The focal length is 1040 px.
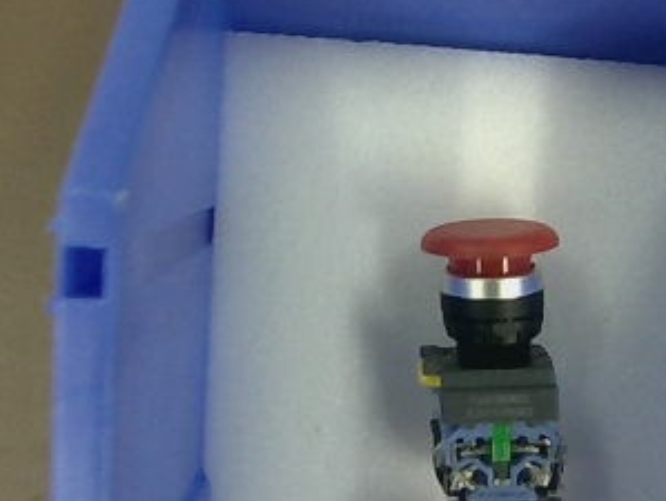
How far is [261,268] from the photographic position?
31.3 centimetres

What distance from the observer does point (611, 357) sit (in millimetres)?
311

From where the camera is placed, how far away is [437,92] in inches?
12.01

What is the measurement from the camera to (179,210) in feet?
0.854

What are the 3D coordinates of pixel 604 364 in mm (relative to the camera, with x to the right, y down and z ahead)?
(82, 34, 311)

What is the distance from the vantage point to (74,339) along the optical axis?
8.16 inches

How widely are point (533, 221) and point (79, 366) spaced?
148 millimetres

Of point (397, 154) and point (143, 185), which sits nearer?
point (143, 185)

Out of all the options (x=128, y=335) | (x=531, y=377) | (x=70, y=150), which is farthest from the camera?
(x=70, y=150)

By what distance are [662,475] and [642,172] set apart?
0.093m

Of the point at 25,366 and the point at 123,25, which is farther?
the point at 25,366

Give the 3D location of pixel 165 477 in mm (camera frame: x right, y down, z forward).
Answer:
(-42, 58, 269)

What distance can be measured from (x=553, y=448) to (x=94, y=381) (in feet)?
0.440

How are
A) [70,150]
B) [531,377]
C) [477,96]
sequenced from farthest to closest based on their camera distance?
1. [70,150]
2. [477,96]
3. [531,377]

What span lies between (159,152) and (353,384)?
11.3cm

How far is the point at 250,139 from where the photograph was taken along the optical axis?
0.308 m

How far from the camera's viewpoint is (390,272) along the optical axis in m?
0.312

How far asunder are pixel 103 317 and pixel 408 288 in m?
0.125

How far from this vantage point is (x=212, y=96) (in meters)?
0.293

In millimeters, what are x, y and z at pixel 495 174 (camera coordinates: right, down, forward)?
(49, -23, 307)

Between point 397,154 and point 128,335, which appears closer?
point 128,335

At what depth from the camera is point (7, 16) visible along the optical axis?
0.339 m
